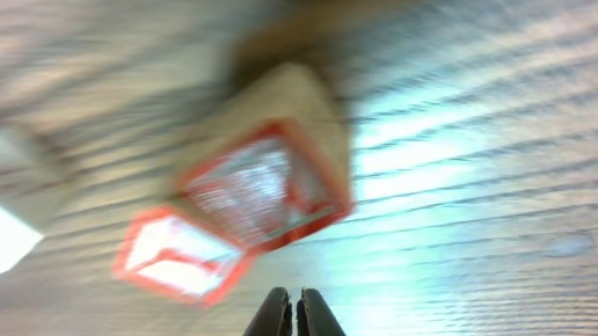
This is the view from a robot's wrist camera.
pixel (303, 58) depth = 98 mm
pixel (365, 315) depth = 156 mm
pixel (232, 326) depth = 172 mm
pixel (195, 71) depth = 103 mm
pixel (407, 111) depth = 103 mm
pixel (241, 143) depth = 100 mm
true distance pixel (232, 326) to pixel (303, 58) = 129 mm
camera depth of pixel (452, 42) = 92 mm
